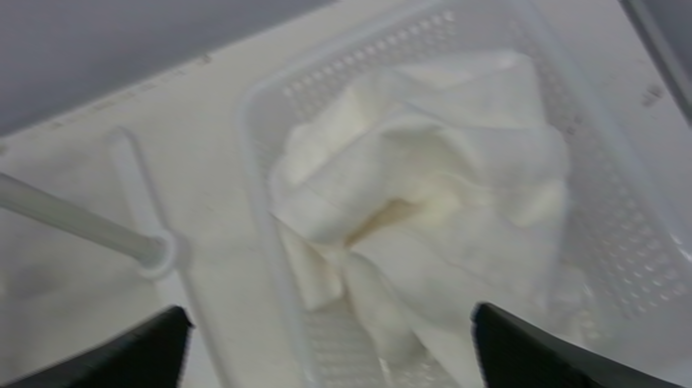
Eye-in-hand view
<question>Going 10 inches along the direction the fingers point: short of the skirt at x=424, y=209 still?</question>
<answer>No.</answer>
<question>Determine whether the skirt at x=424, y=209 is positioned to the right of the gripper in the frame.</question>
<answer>Yes.</answer>
